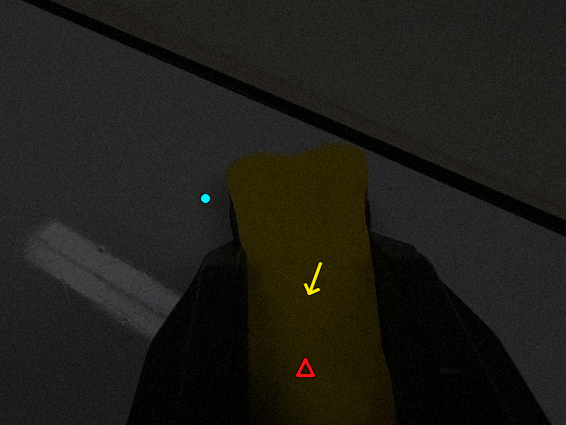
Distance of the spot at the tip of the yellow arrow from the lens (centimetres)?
8.8
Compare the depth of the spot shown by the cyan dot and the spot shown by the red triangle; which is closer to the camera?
spot shown by the red triangle
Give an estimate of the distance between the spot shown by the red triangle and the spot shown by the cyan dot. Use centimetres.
6.0
